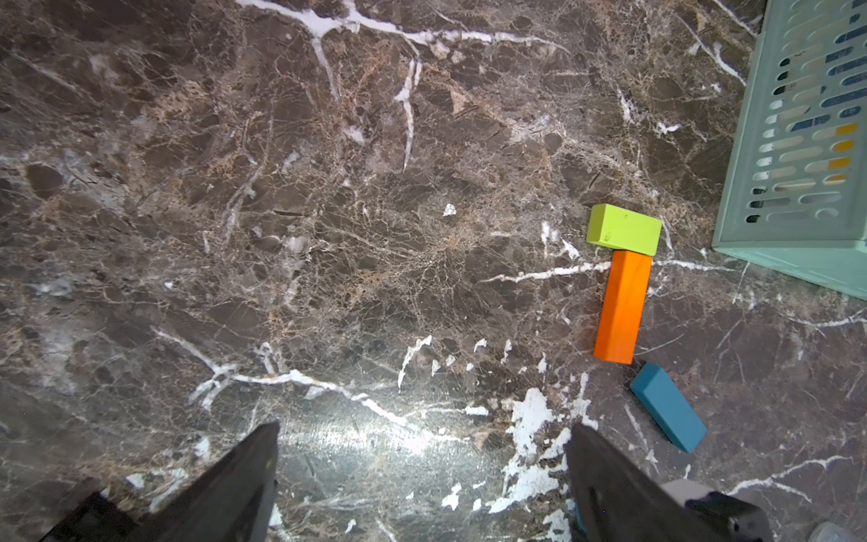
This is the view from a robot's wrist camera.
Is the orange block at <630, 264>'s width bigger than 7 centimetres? no
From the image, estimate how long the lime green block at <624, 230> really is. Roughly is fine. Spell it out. six centimetres
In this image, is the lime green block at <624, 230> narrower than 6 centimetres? yes
